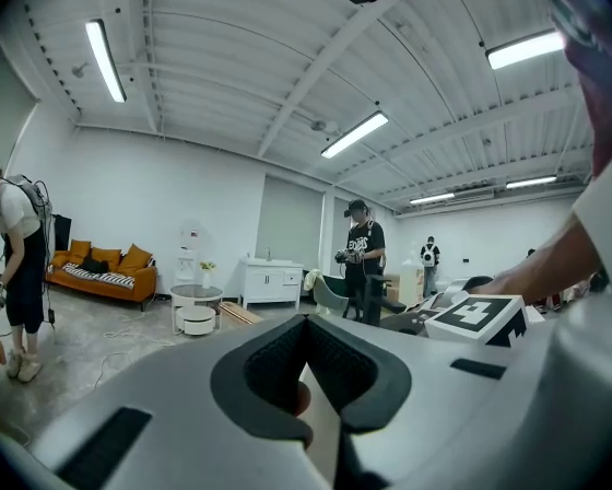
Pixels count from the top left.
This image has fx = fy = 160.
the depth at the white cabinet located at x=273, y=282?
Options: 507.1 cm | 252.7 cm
252.7 cm
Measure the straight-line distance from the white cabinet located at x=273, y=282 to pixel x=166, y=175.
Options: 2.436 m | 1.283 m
2.436 m
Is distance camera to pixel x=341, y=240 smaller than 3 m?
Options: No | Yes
No
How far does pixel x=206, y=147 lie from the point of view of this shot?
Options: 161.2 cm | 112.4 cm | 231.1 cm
231.1 cm
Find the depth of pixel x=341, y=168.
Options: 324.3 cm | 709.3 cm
324.3 cm
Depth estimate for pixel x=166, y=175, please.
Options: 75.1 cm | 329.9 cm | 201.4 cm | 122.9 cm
201.4 cm
